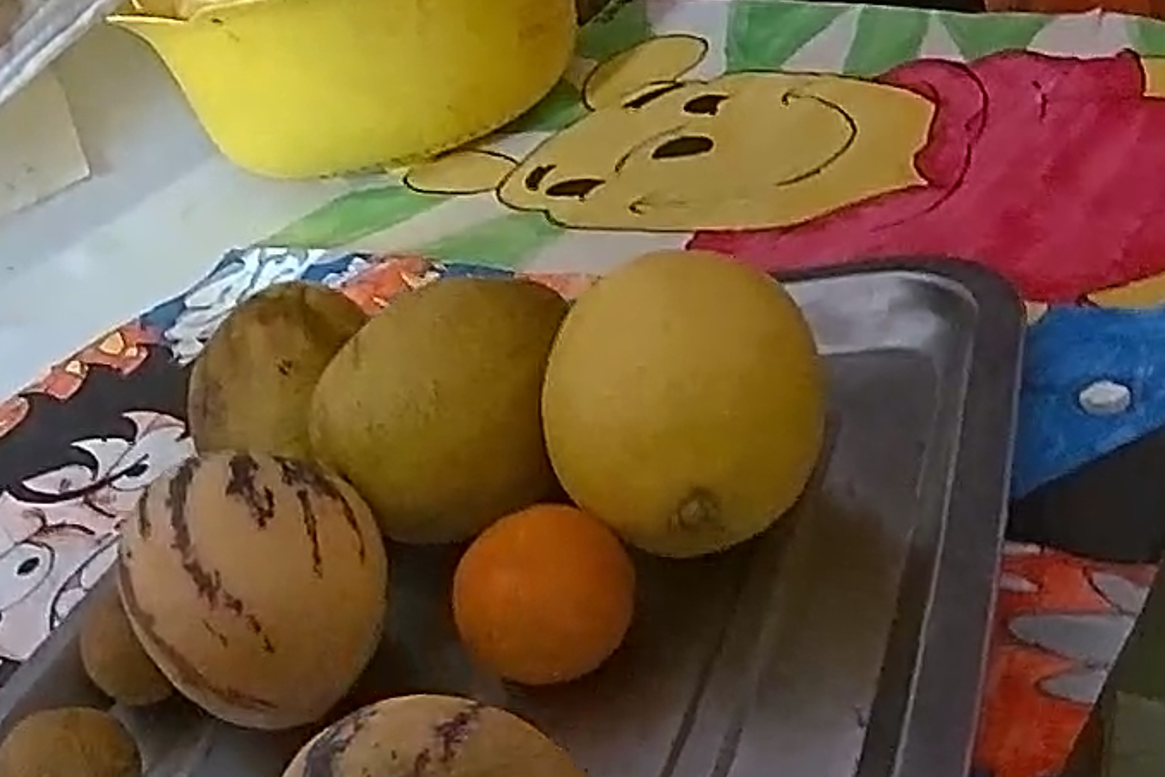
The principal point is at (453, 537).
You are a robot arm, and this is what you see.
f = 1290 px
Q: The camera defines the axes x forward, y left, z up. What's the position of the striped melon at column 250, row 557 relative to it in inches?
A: (8.9, 1.3, -0.2)
